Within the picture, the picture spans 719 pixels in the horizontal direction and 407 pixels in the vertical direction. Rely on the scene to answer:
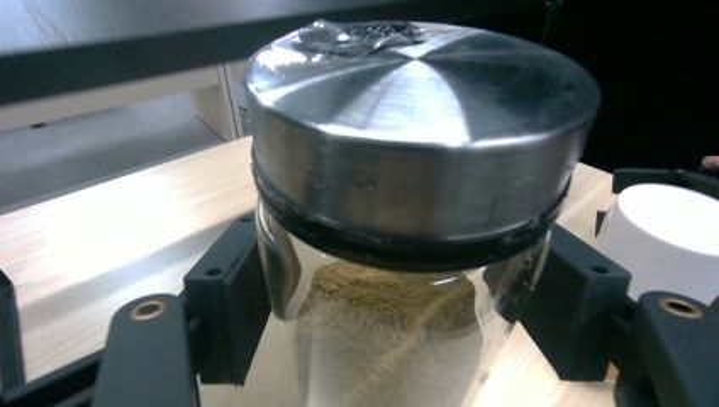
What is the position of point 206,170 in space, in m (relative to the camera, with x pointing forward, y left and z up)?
(0.495, 0.207, 0.045)

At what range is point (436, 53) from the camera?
0.069 metres

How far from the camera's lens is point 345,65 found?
0.205ft

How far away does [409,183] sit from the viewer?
1.85 inches

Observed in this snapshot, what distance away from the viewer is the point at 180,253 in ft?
1.215

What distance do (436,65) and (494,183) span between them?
27 mm

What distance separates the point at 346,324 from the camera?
0.210 feet

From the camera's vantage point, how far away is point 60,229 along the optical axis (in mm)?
397

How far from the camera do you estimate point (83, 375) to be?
60 mm

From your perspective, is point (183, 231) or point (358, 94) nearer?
point (358, 94)

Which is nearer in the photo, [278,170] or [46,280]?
[278,170]

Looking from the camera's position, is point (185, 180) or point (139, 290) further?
point (185, 180)

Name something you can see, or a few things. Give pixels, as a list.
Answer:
- glass jar [399,338]

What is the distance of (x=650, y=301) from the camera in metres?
0.064

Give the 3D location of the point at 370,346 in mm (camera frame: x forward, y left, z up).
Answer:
(65, -2, -25)

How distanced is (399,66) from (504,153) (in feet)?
0.086

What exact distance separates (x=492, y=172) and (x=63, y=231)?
48.6 cm

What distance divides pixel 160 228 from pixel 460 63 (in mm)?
413
